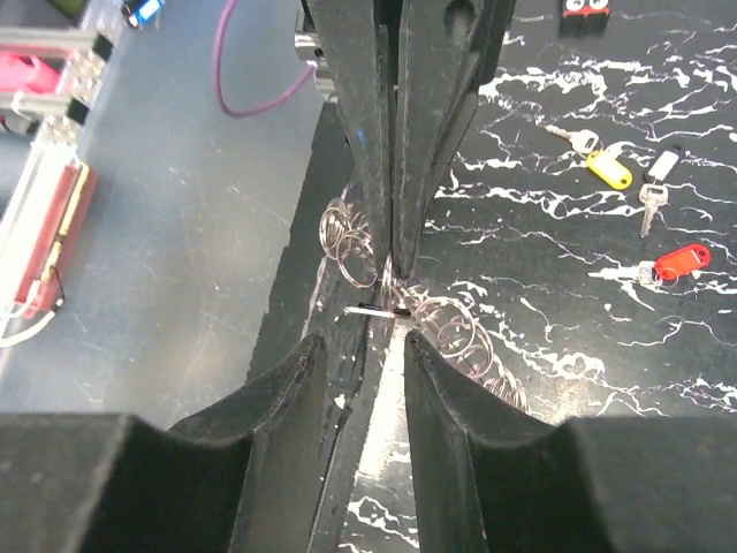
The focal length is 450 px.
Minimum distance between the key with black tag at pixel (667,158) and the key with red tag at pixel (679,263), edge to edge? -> 6.7 cm
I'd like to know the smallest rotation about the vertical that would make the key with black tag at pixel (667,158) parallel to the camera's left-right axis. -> 49 degrees
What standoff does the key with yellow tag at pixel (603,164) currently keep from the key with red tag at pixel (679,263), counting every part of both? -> 7.6 cm
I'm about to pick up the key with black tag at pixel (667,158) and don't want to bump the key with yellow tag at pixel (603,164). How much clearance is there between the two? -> 1.0 cm
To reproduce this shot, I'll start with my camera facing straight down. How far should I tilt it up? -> 20 degrees
